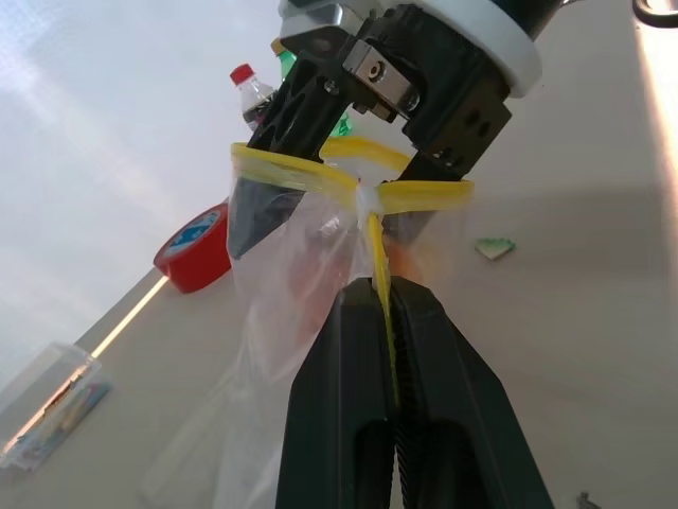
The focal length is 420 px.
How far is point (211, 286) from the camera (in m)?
0.48
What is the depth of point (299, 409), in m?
0.06
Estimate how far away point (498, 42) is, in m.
0.12
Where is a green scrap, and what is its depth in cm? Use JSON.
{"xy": [495, 247], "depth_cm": 24.9}
